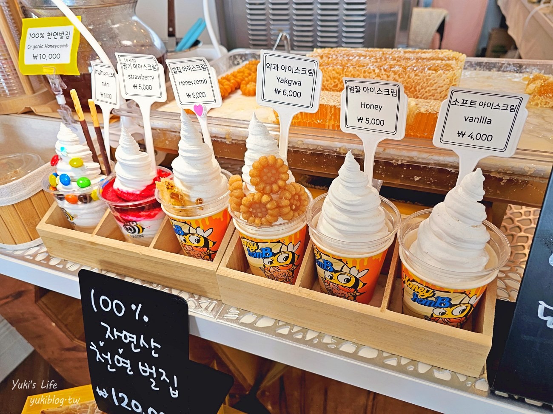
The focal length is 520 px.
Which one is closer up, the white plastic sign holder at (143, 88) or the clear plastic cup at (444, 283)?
The clear plastic cup.
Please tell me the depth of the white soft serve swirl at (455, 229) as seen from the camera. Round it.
0.49 metres.
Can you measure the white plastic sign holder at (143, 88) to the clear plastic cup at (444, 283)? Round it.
0.42 metres.
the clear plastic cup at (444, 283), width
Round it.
0.10 metres.
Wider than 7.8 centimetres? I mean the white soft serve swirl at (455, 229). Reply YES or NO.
NO.
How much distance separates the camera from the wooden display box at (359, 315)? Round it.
0.53 metres.
